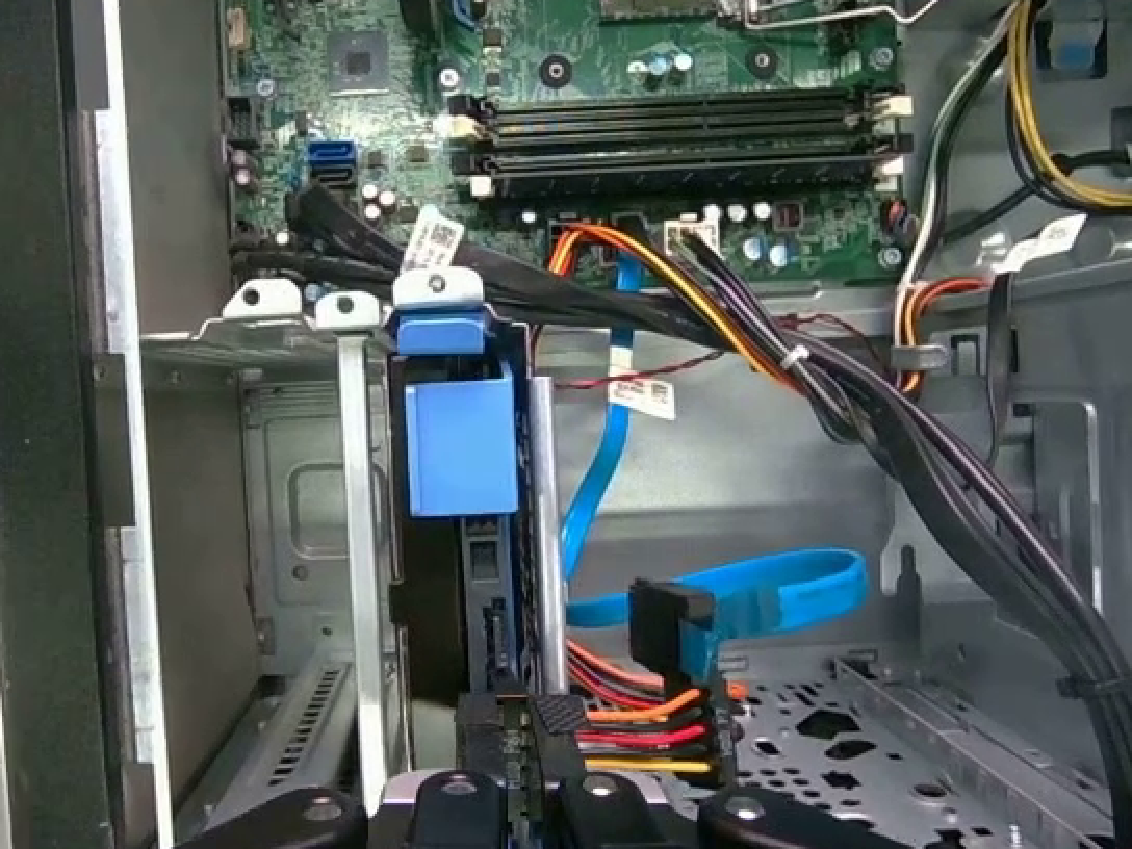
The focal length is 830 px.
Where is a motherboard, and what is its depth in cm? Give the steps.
Position in the image: (519, 71)
Opposite edges: (225, 94), (897, 94)
Span in the image = 897 - 225 = 672 px
Actual span ≈ 23.7 cm
Depth = focal length · actual span / span in the image = 830 · 23.7 / 672 = 29.3 cm
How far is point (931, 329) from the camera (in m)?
0.276
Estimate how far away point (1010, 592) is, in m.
0.194
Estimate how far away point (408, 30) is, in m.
0.298
